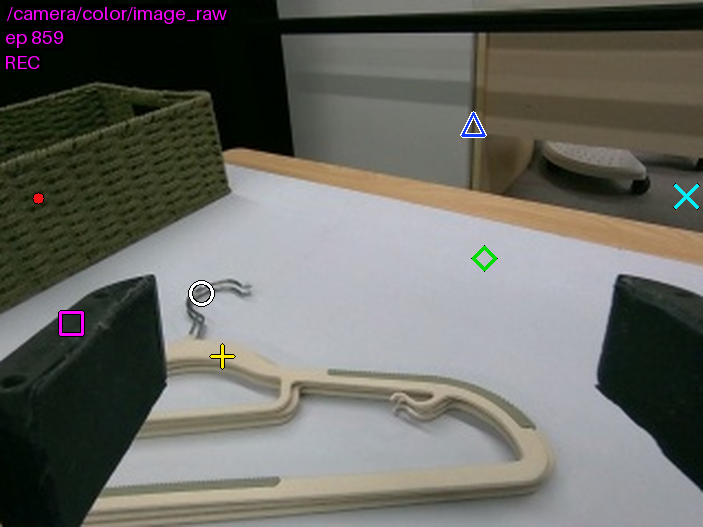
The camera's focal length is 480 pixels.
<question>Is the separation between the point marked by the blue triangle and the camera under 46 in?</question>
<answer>no</answer>
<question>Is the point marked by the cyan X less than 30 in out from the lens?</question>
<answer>no</answer>
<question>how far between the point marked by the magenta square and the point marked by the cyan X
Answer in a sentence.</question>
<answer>Going straight from the point marked by the magenta square to the point marked by the cyan X covers 81.1 in.</answer>
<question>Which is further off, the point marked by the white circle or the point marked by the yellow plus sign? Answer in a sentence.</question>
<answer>Between the point marked by the white circle and the point marked by the yellow plus sign, the one lying at greater depth is the point marked by the white circle.</answer>
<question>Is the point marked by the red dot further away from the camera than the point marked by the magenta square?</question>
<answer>yes</answer>
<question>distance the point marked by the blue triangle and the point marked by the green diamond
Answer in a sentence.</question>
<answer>The distance from the point marked by the blue triangle to the point marked by the green diamond is 47.7 in.</answer>
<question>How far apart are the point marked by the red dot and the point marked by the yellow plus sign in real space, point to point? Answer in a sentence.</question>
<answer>The point marked by the yellow plus sign lies at a distance from the point marked by the red dot of about 9.5 in.</answer>
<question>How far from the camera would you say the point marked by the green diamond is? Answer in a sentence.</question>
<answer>The camera is separated from the point marked by the green diamond by 16.3 in.</answer>
